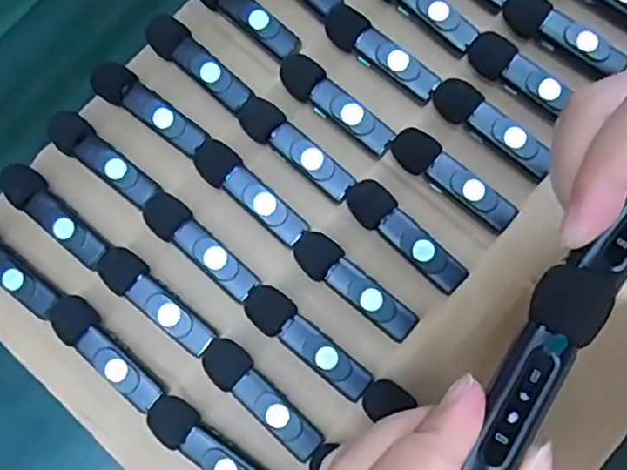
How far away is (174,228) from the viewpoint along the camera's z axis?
300 millimetres

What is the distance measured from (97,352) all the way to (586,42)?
0.270m

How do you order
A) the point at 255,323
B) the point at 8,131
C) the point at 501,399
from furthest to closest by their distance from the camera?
the point at 8,131 → the point at 255,323 → the point at 501,399

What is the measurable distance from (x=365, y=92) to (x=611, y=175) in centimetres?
17.4

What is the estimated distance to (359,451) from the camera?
6.91 inches

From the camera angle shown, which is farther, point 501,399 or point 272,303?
point 272,303

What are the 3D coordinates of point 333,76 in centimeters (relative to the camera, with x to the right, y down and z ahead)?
(1.0, -8.3, 33.4)

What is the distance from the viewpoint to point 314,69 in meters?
0.311

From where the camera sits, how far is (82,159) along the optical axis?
306mm

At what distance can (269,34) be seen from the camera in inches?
12.44

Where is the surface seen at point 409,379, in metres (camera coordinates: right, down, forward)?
(0.044, 0.066, 0.294)

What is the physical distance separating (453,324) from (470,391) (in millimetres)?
130

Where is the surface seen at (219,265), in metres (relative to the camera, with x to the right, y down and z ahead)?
(-0.043, 0.014, 0.291)

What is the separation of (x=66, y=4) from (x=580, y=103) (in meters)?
0.273

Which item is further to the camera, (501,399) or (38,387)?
(38,387)

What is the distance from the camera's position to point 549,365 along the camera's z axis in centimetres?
17.2

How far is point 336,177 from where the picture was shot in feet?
0.992

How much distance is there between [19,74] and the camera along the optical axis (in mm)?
340

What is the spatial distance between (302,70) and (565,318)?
0.184 metres

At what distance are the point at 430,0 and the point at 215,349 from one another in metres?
0.198

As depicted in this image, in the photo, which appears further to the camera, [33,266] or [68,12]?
[68,12]

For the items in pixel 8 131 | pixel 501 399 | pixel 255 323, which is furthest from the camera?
pixel 8 131

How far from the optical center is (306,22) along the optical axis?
334 mm
